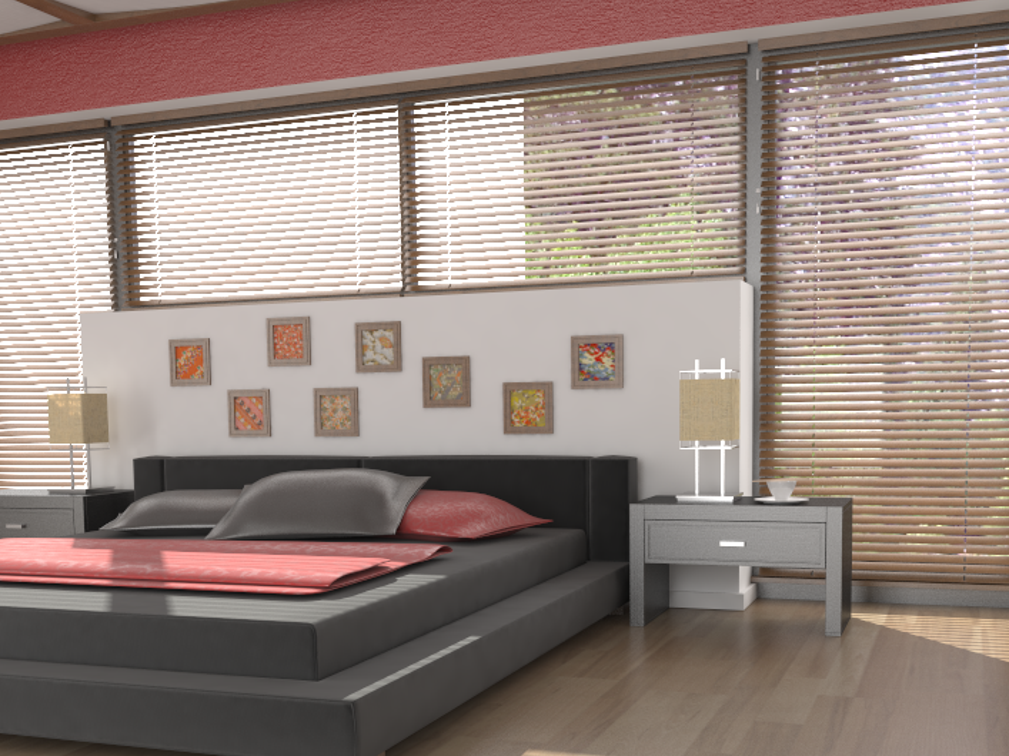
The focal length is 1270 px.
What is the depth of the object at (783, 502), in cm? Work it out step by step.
Endpoints: (755, 500), (809, 500)
Real size ≈ 18.2 cm
Size in the image = 809 − 755 = 54 px
Depth = focal length × real size / size in the image = 1270 × 18.2 / 54 = 428.0 cm
